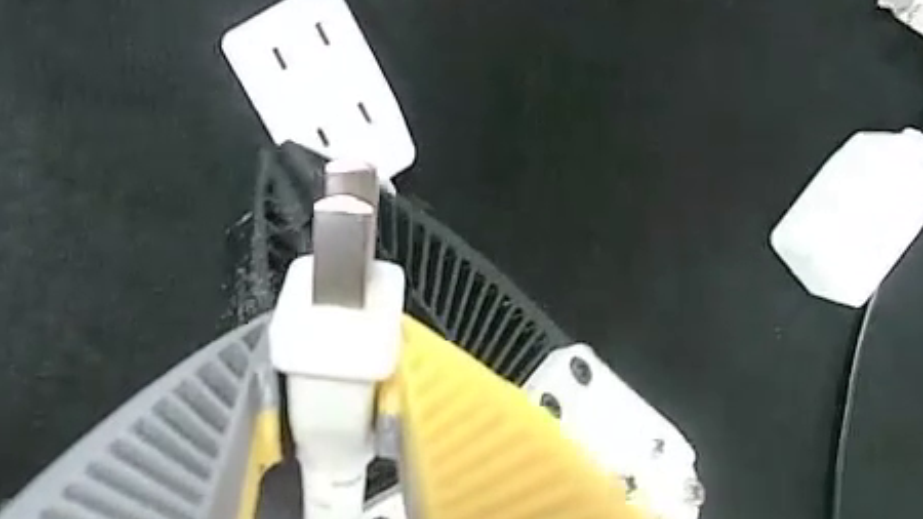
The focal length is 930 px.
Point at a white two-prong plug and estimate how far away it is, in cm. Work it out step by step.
Pixel: (341, 302)
Edge pixels: (272, 359), (390, 371)
Size in the image = √((390 − 272)² + (371 − 359)²) = 119 px
Real size ≈ 1.5 cm
Depth = focal length × real size / size in the image = 930 × 1.5 / 119 = 11.7 cm
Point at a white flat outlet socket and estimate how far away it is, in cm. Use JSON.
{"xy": [318, 81], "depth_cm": 24.2}
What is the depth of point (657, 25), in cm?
28.2
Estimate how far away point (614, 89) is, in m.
0.281
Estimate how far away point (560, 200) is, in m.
0.280
